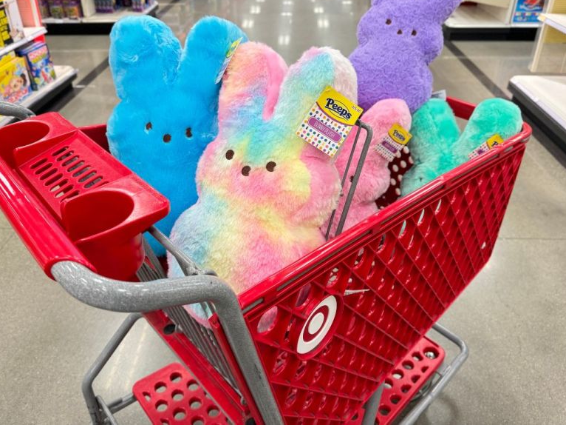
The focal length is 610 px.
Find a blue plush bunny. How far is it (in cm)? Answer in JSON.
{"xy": [166, 102], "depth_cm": 106.8}
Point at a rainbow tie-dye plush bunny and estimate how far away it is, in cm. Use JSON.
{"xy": [264, 169], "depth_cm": 94.2}
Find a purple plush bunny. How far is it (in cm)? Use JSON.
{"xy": [404, 29], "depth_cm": 131.6}
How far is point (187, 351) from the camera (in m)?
0.943
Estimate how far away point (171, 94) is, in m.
1.071
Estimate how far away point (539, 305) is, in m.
1.568
